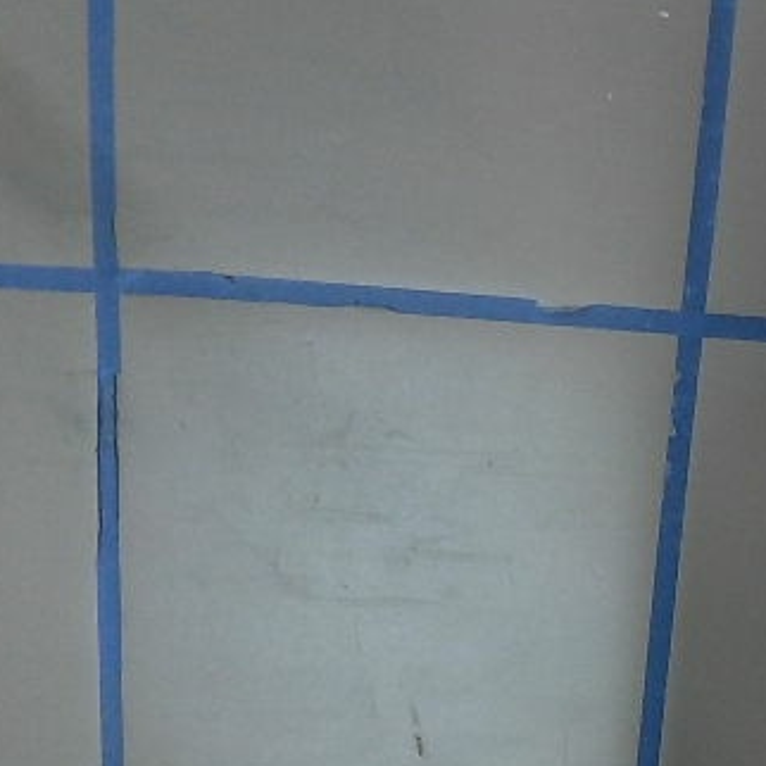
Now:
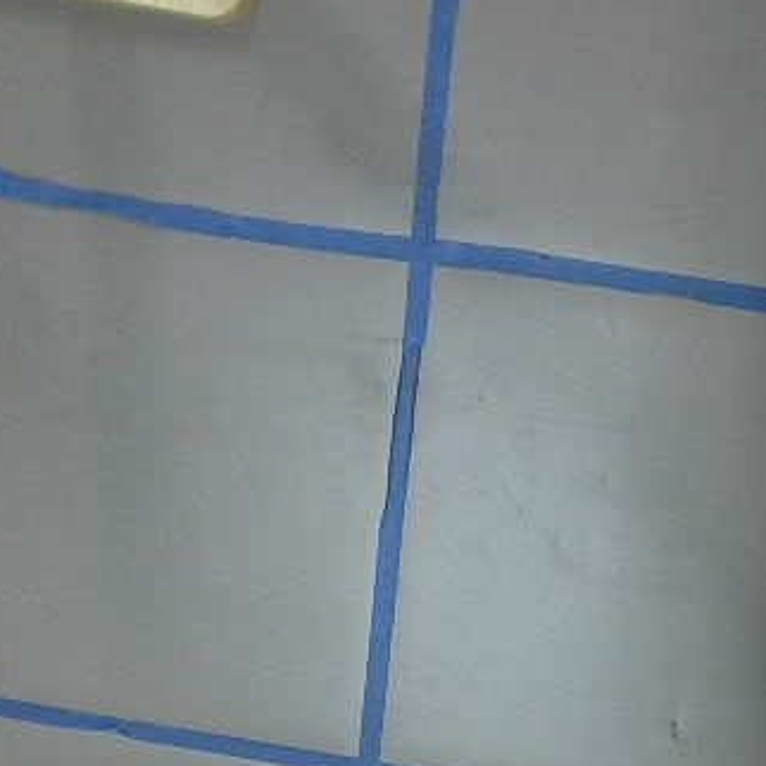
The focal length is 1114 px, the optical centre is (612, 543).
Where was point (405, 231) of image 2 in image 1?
[87, 263]
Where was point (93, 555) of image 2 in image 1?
out of view
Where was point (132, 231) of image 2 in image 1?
out of view
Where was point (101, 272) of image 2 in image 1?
out of view
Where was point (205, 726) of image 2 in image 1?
out of view
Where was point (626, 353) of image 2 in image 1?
[323, 368]
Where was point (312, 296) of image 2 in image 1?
[1, 333]
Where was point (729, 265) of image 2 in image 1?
[414, 273]
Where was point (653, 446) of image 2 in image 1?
[361, 459]
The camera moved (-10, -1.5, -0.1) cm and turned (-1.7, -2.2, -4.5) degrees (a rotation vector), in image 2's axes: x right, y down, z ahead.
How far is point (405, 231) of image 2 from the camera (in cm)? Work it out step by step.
Same point in image 1: (87, 263)
Lens distortion: small
Corrected for the turn = (87, 263) rotated by (1.7, 2.2, 4.5) degrees = (159, 194)
Disparity in x = 159 - 405 = -246 px
Pixels from centre = 159 - 612 = -453 px
Depth = (focal length * move right - pixels from centre * move ahead) / disparity = (1114 * (-10) - (-453) * (-0.1)) / (-246) = (-11140 - 45.3) / (-246) = -11185.3 / (-246) = 45.5 cm
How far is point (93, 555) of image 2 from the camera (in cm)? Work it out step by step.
Same point in image 1: out of view, so can't triangulate
Depth by eye ~ 49.7 cm
